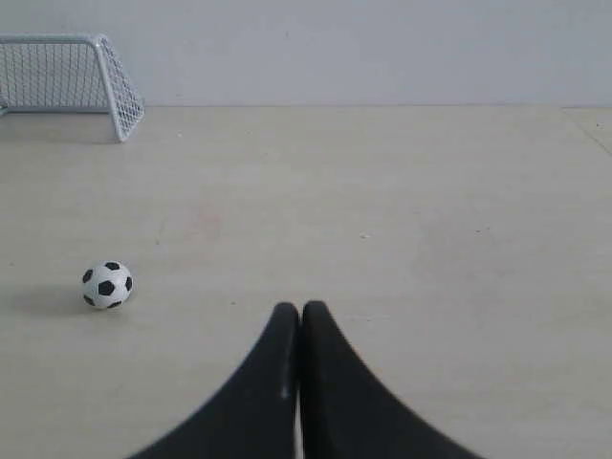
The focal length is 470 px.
Right now, the soccer ball seen at (106,286) is 26.0 cm from the gripper tips.
